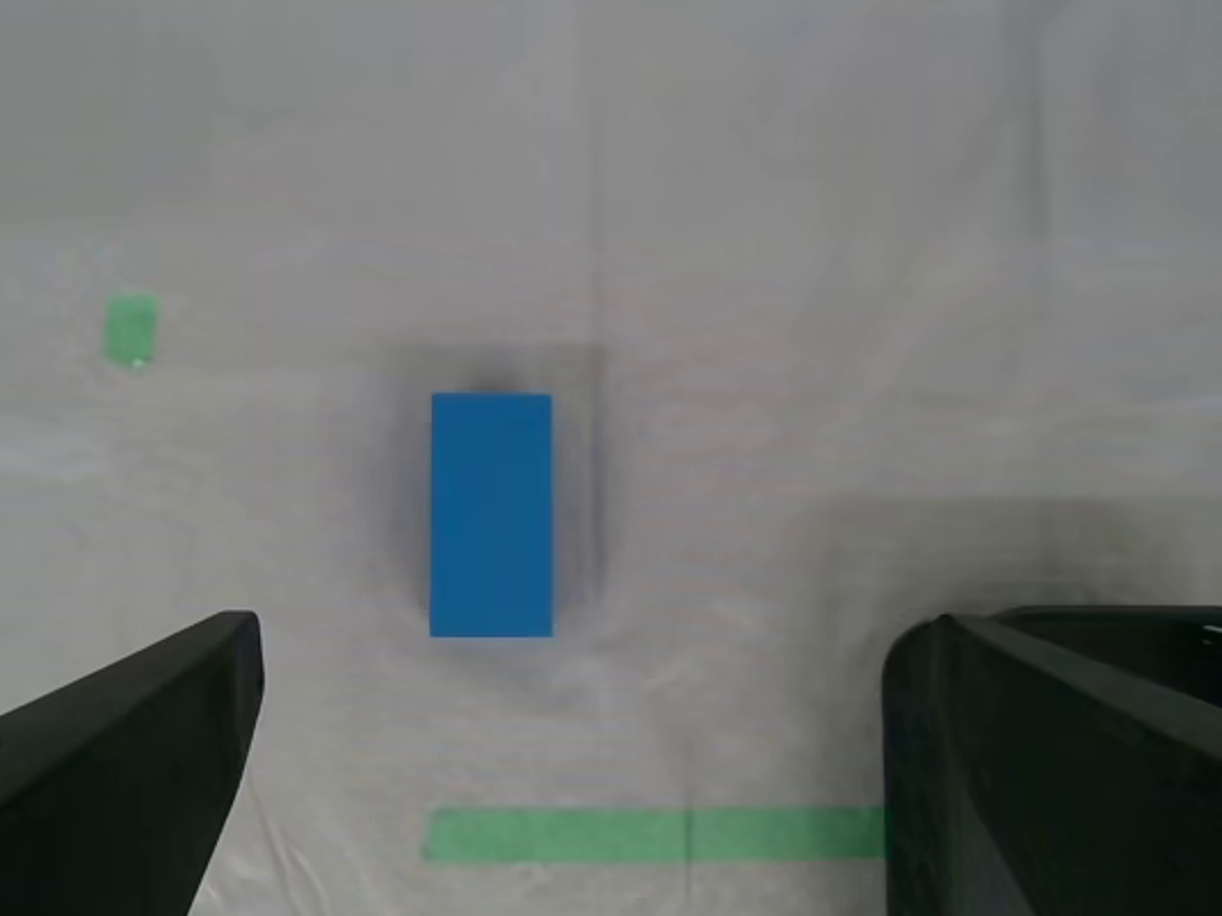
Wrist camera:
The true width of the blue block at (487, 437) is 0.04 metres.
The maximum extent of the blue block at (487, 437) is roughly 0.08 metres.
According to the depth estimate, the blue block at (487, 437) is 0.29 metres from the camera.
